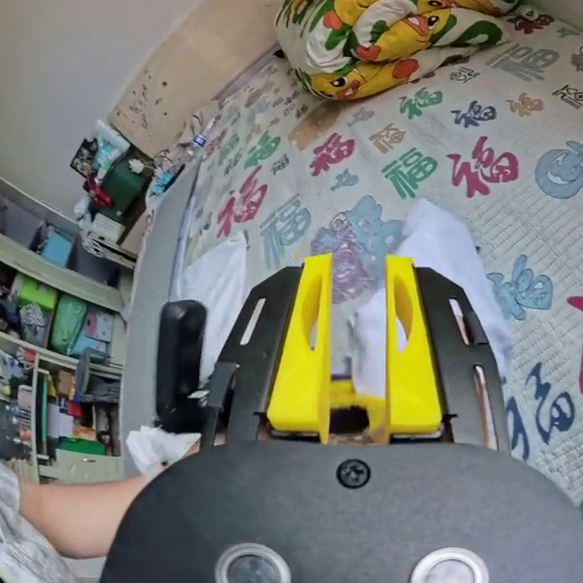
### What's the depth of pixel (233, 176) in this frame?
Approx. 86.6 cm

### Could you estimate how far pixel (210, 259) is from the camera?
Approx. 71.1 cm

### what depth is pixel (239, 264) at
Approx. 62.2 cm

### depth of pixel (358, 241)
Approx. 43.0 cm

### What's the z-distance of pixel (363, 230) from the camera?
Approx. 43.2 cm

